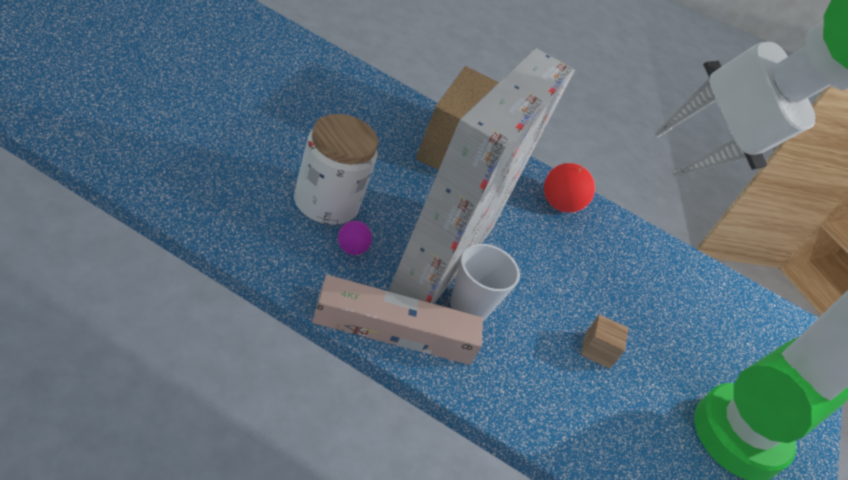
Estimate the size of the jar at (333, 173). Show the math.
Real span ≈ 13.8 cm
Endpoints: (318, 220), (352, 116)
Apparent span = √((352 - 318)² + (220 - 116)²) = 109 px
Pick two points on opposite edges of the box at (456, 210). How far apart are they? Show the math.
Real span ≈ 32.5 cm
Endpoints: (412, 297), (540, 50)
Apparent span = √((540 - 412)² + (297 - 50)²) = 278 px
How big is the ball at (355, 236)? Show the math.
Real span ≈ 4.1 cm
Endpoints: (355, 221), (355, 254)
Apparent span = 254 - 221 = 33 px
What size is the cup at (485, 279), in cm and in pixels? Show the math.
Real span ≈ 8.8 cm
Endpoints: (473, 314), (497, 248)
Apparent span = √((497 - 473)² + (314 - 248)²) = 70 px
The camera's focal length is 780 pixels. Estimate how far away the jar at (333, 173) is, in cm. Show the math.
Depth = focal length · real span / apparent span = 780 · 13.8 / 109 = 98.8 cm
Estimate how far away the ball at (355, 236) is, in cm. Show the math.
Depth = focal length · real span / apparent span = 780 · 4.1 / 33 = 96.9 cm
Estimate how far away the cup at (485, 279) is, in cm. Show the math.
Depth = focal length · real span / apparent span = 780 · 8.8 / 70 = 98.1 cm
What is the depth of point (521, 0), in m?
3.322
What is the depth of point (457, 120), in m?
1.085
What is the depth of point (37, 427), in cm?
147.6
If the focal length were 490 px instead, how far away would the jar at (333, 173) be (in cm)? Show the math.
Depth = focal length · real span / apparent span = 490 · 13.8 / 109 = 62.0 cm
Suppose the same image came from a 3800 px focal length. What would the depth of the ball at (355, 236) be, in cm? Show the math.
Depth = focal length · real span / apparent span = 3800 · 4.1 / 33 = 472.1 cm
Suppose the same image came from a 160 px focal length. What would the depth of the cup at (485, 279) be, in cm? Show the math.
Depth = focal length · real span / apparent span = 160 · 8.8 / 70 = 20.1 cm
